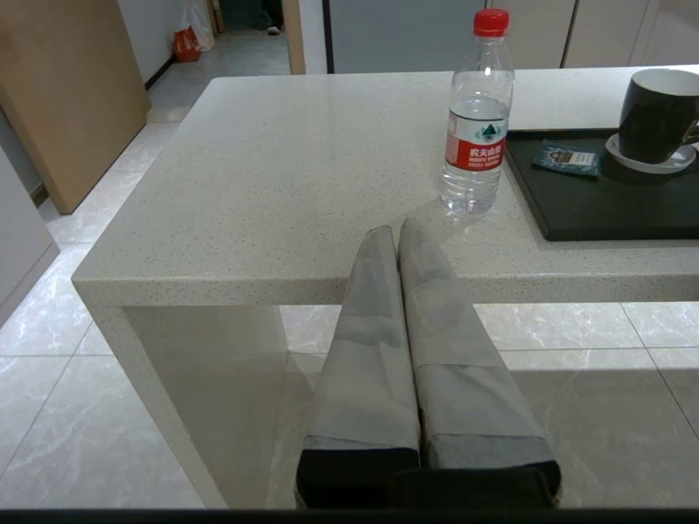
Prompt: Need depth of the black tray at pixel (x=651, y=211) from the camera. I need it in cm. Roughly is fine.
Response: Around 54 centimetres.

Prompt: What's the distance to the point at (x=132, y=157) from the camera position, in cm? Roughly is fine.
Response: Around 270 centimetres.

Prompt: Where along the depth axis is the point at (x=668, y=410), counting from the camera, in cm? Roughly is fine.
Response: Around 129 centimetres.

Prompt: Distance of the point at (x=231, y=136) from the lens, in cm? Roughly is fine.
Response: Around 74 centimetres.

Prompt: the point at (x=9, y=386) vs the point at (x=176, y=170), which is further away
Response: The point at (x=9, y=386).

Prompt: If I'm looking through this camera, how far away is the point at (x=674, y=327), in cm? Roughly is fine.
Response: Around 150 centimetres.

Prompt: From where this photo was taken, how far away is the point at (x=353, y=153), in cm? Roughly is fine.
Response: Around 68 centimetres.

